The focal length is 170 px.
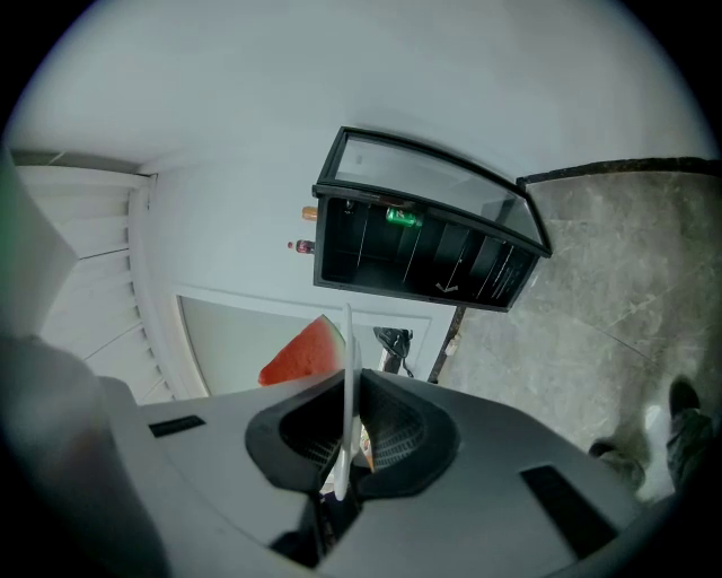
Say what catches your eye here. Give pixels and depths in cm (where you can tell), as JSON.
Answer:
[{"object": "watermelon", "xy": [305, 353], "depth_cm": 11.5}, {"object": "plate", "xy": [348, 383]}]

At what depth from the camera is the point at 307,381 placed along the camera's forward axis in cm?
8.7

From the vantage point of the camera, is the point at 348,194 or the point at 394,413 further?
the point at 348,194

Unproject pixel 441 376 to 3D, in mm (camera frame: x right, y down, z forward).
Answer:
(676, 759, 1252)

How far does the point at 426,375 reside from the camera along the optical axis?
1304 millimetres

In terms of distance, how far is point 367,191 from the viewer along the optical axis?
15.42 inches

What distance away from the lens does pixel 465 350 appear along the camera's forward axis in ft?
3.437

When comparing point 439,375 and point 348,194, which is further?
point 439,375

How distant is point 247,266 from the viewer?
834mm

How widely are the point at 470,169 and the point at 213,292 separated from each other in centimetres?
157.0

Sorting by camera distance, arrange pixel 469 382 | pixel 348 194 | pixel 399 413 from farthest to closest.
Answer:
pixel 469 382 > pixel 348 194 > pixel 399 413

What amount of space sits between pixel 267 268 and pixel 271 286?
10.9 cm

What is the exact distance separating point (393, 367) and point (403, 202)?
121.0 cm

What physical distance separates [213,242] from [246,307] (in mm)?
438

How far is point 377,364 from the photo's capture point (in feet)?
4.403

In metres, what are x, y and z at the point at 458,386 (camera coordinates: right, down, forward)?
(0.714, 0.737, 1.041)

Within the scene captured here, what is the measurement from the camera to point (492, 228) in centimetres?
43.6

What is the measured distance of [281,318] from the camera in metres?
1.015
